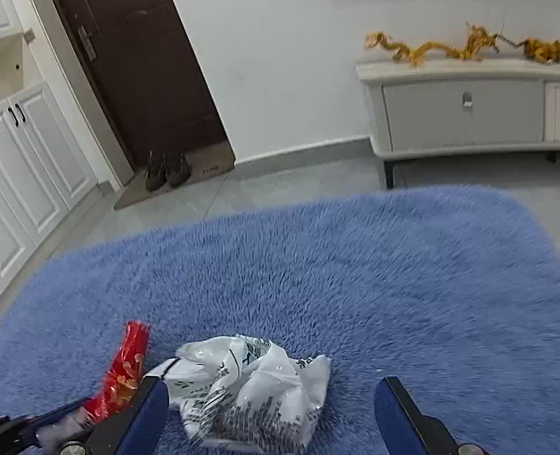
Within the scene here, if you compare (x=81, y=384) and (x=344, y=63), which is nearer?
(x=81, y=384)

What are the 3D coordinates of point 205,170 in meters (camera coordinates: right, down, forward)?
(-0.393, -0.315, 1.866)

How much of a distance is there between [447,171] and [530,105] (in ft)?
1.38

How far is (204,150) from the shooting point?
2142mm

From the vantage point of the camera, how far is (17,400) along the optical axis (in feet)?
0.71

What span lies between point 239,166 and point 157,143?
0.92 m

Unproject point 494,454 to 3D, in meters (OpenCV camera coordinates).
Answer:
(0.095, 0.092, 0.108)

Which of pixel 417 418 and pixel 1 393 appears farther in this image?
pixel 1 393

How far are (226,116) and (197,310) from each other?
1339 millimetres

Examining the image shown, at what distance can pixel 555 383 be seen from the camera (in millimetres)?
122

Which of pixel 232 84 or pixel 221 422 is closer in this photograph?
pixel 221 422

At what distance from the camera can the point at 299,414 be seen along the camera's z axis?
0.14 m

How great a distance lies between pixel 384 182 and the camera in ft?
4.10

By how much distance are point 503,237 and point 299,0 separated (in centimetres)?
123.9

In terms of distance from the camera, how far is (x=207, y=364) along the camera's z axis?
15.7 centimetres

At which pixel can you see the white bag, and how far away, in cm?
(254, 395), 13.9 cm

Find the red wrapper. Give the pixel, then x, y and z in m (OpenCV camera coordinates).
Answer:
(124, 375), at (-0.095, 0.087, 0.188)

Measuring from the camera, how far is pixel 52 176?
1.78 m

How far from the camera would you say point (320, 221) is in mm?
287
